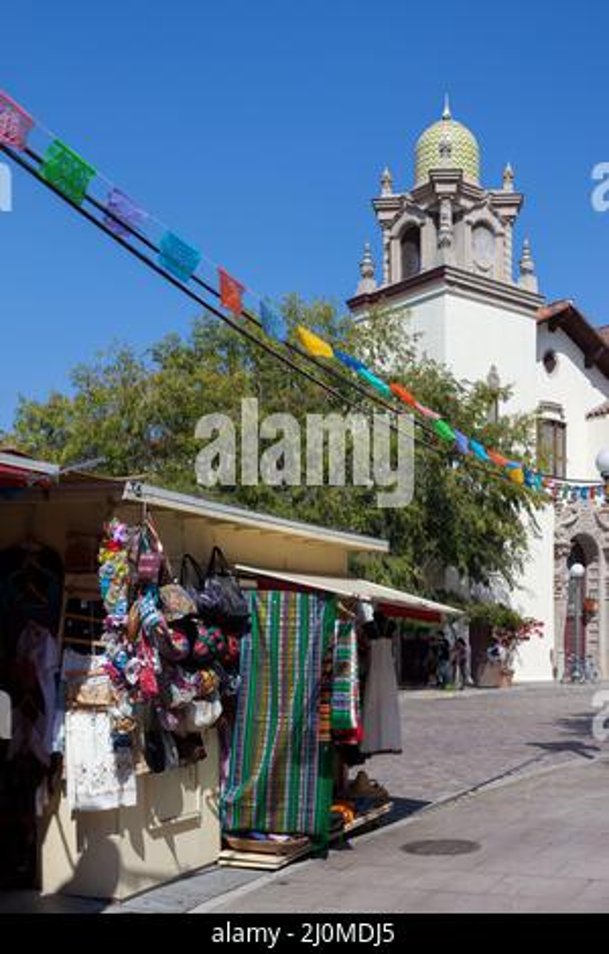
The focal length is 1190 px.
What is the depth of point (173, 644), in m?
8.59
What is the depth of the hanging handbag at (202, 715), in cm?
914.8
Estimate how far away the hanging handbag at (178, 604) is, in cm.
871.9
